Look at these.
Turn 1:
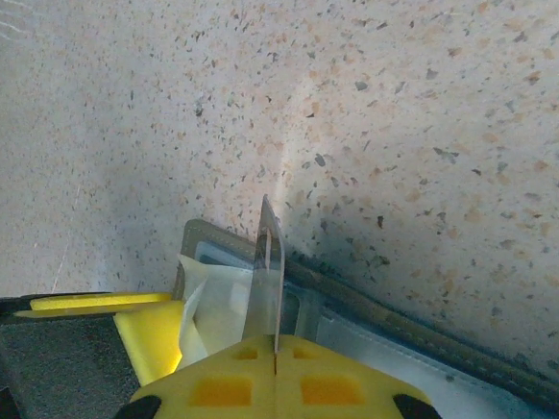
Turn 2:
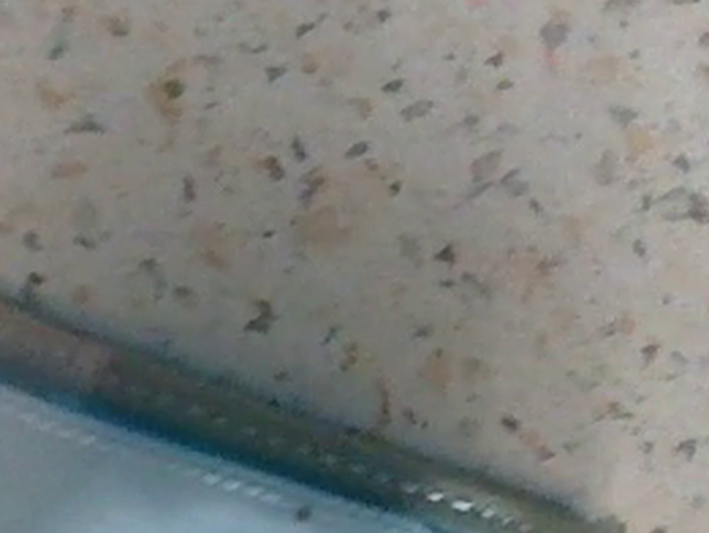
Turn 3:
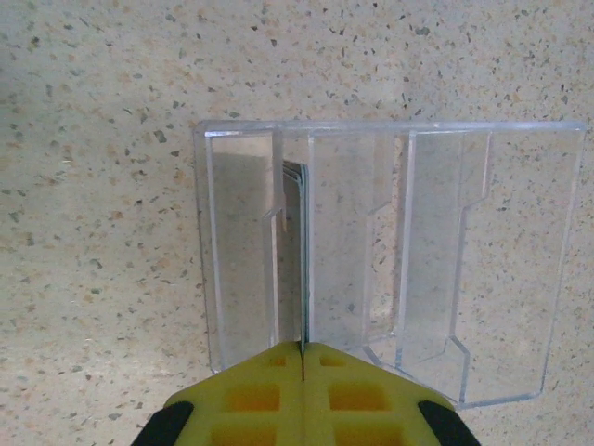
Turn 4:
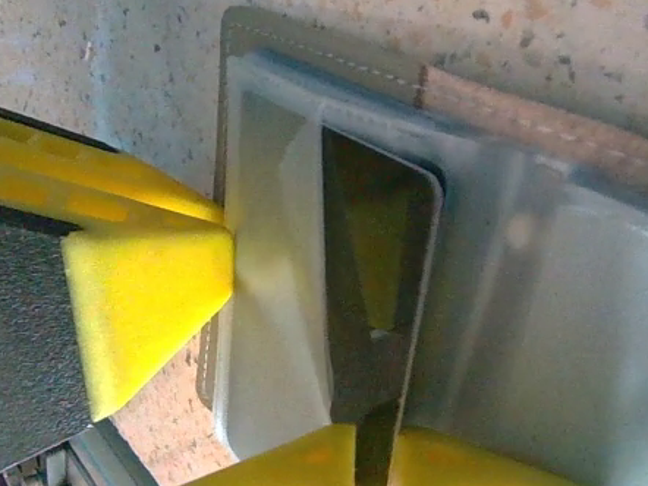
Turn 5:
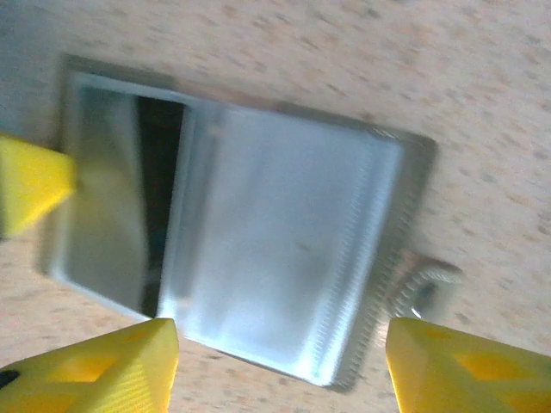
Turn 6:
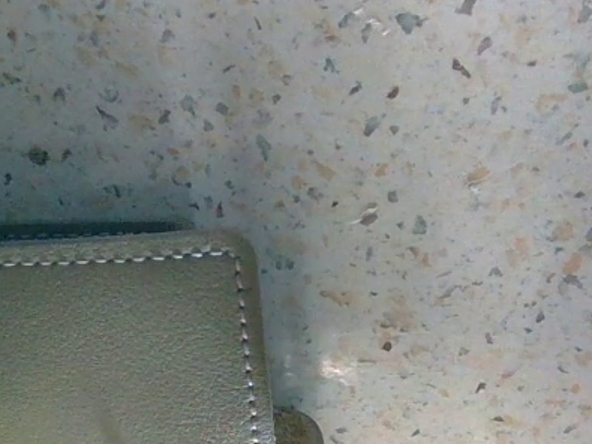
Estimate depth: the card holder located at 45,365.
about 9.8 centimeters
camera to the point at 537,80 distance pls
about 10.5 centimeters
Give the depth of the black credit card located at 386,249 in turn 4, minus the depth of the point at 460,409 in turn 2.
-2.9 centimeters
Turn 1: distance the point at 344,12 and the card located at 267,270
about 8.7 centimeters
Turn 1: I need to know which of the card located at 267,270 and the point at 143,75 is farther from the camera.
the point at 143,75
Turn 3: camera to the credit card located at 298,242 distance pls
about 9.7 centimeters
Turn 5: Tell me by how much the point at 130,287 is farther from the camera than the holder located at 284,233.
about 2.2 centimeters
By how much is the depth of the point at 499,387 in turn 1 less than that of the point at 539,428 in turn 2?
2.7 centimeters
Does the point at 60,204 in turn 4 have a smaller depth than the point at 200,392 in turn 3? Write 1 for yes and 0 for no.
0
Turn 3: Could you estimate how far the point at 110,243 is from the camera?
about 13.3 centimeters
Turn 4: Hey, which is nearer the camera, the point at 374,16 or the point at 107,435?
the point at 374,16
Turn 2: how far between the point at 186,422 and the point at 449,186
about 3.7 centimeters
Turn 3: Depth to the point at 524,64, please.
about 18.3 centimeters
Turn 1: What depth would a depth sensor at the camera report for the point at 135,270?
about 20.8 centimeters
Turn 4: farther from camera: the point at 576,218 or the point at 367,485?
the point at 367,485
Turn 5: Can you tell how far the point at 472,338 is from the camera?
about 7.5 centimeters
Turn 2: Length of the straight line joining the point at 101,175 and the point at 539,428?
about 5.4 centimeters
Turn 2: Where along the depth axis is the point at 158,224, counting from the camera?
about 10.9 centimeters
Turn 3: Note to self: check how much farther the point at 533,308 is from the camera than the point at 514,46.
about 4.9 centimeters
